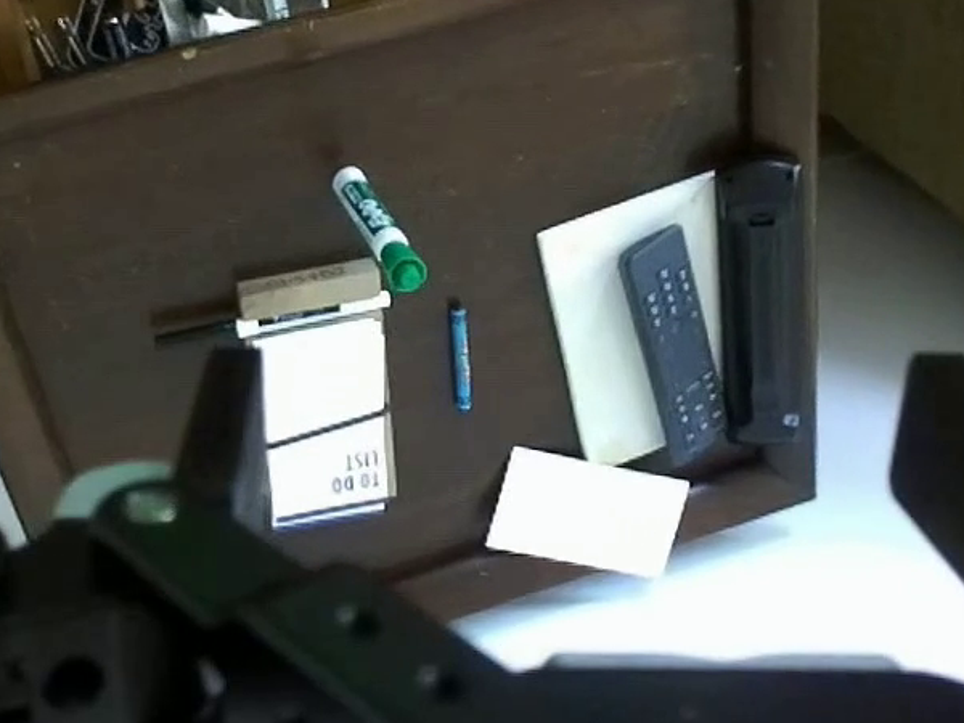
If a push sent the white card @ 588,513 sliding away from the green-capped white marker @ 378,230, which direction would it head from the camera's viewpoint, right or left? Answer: right
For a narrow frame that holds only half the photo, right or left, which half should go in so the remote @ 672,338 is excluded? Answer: left
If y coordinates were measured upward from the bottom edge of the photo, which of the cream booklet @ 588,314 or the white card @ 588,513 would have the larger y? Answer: the cream booklet
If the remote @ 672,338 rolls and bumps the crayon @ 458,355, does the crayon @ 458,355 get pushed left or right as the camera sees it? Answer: left
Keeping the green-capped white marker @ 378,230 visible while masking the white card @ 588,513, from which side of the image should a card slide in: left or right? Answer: right
